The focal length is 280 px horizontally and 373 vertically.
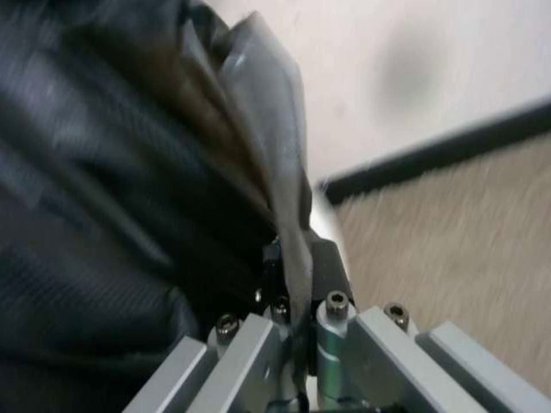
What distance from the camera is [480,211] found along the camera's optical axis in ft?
1.376

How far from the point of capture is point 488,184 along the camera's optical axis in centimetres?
43.3

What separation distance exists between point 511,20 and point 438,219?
0.230m

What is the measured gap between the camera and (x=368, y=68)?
0.428m

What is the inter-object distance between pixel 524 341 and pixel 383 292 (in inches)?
6.47

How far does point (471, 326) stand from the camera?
356 mm

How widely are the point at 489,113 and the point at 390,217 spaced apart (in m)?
0.214

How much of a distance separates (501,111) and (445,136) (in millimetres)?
98

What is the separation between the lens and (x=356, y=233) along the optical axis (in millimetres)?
492

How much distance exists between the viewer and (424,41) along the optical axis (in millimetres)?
406

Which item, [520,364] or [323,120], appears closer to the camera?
[520,364]

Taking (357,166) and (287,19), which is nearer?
(287,19)

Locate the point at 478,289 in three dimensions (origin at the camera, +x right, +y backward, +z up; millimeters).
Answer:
(273, -373, -85)

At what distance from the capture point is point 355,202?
1.706 ft

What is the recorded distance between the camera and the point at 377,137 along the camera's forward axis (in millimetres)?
503

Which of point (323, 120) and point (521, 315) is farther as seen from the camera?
point (323, 120)

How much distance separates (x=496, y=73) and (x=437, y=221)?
0.196 m

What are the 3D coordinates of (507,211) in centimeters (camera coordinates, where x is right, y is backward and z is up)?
(33.9, -40.5, -0.6)

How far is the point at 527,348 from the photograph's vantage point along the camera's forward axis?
32.7 cm

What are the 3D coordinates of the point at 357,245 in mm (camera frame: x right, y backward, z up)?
(141, -478, -50)

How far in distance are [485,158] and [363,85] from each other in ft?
0.730
